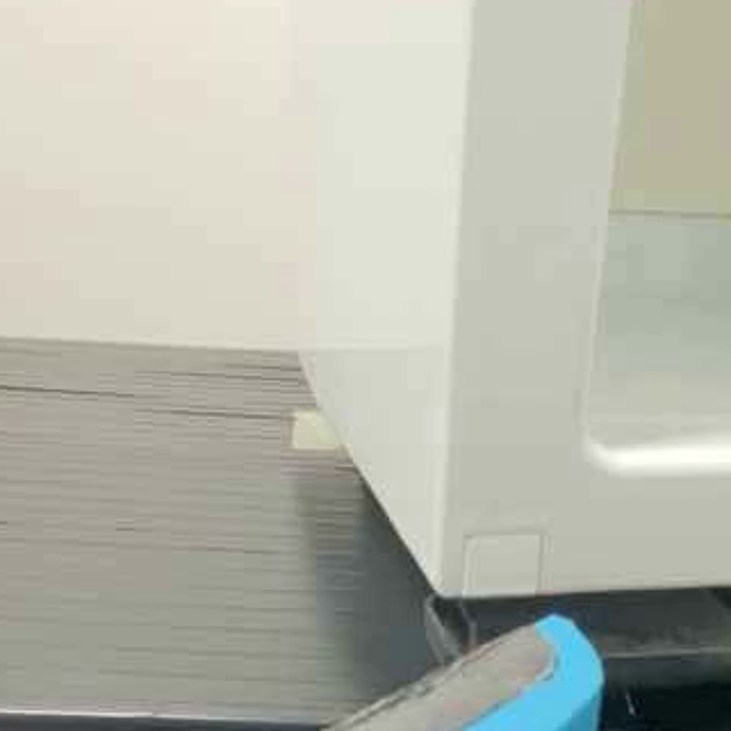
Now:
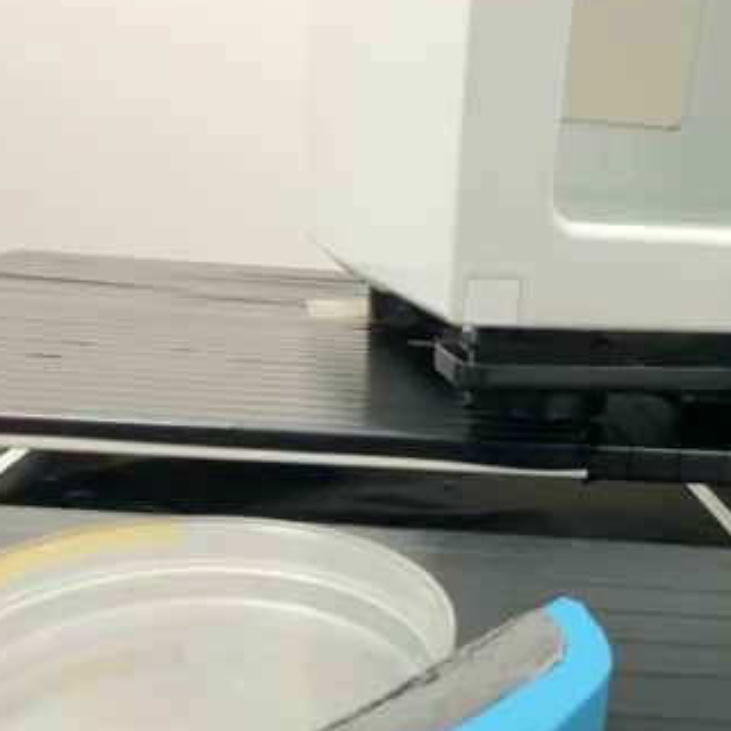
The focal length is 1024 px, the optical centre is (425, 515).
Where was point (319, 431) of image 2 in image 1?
[276, 712]
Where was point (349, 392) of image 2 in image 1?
[324, 617]
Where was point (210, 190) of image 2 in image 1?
[200, 259]
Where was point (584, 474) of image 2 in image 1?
out of view
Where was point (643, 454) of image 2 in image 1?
out of view
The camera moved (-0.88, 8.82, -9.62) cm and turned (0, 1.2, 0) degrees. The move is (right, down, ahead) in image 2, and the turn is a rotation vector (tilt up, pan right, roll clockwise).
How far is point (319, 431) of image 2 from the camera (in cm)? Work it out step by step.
In image 1: (276, 712)
Lens distortion: small
Without the rotation = (276, 712) rotated by (0, -1.2, 0) degrees = (254, 713)
Disparity in y = 713 − 431 = 282 px
Pixels from centre = 713 − 515 = 198 px
Depth = (focal length × move down − pixels from centre × move ahead) ÷ disparity = (1024 × 8.82 − 198 × (-9.62)) ÷ 282 = (9031.68 − (-1904.76)) ÷ 282 = 10936.44 ÷ 282 = 38.8 cm
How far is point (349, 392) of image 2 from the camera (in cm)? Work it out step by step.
In image 1: (324, 617)
Lens distortion: small
Without the rotation = (324, 617) rotated by (0, -1.2, 0) degrees = (302, 617)
Disparity in y = 617 − 392 = 225 px
Pixels from centre = 617 − 515 = 102 px
Depth = (focal length × move down − pixels from centre × move ahead) ÷ disparity = (1024 × 8.82 − 102 × (-9.62)) ÷ 225 = (9031.68 − (-981.24)) ÷ 225 = 10012.92 ÷ 225 = 44.5 cm
